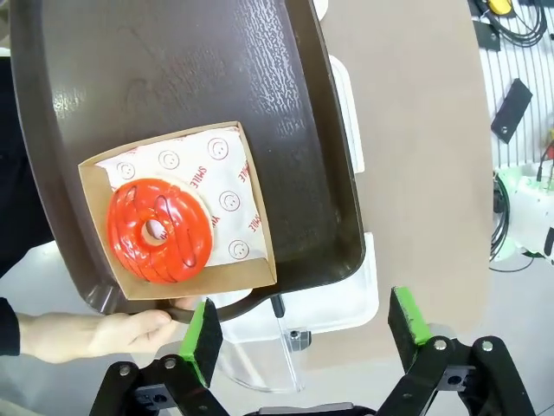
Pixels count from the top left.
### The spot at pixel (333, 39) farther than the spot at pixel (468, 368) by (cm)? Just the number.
32.5

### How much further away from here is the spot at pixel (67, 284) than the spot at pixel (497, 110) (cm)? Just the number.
115.3

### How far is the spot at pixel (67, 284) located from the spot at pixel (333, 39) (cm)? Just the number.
207.6

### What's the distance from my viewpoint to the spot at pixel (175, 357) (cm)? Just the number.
9.6

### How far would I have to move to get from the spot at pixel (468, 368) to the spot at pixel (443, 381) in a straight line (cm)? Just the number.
1.0

